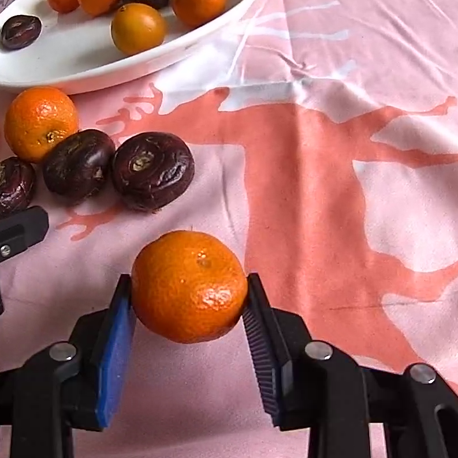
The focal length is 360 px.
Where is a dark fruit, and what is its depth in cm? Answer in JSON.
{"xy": [153, 165], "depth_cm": 16.2}
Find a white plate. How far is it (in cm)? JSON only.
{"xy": [73, 56], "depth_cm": 25.7}
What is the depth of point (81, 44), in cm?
26.5
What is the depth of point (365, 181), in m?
0.15
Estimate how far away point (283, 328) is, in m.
0.09
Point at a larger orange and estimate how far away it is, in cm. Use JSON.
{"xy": [189, 280], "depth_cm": 10.1}
